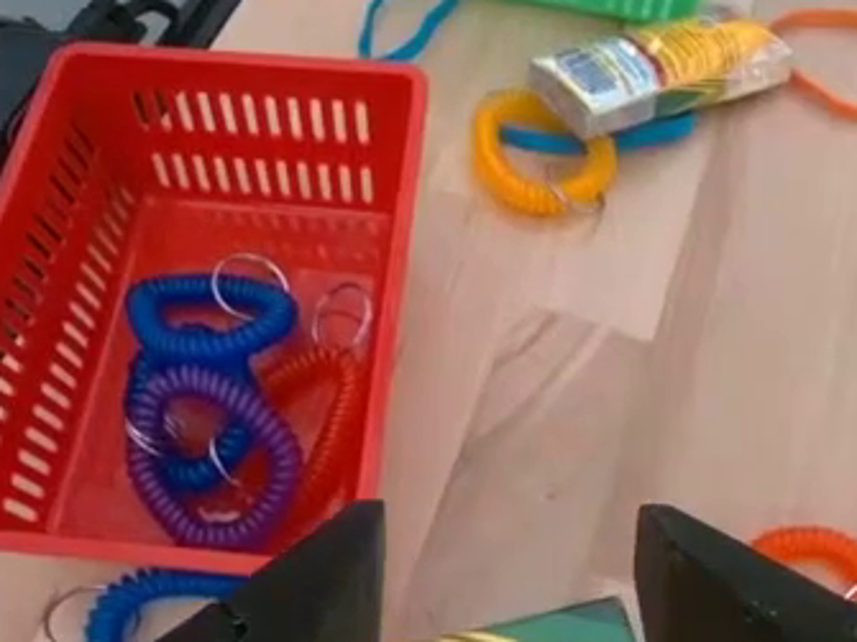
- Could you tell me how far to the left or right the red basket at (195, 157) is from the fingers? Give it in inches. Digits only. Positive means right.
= -3.7
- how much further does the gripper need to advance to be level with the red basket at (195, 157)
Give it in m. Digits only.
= 0.190
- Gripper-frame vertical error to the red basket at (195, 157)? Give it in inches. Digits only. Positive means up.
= 1.3
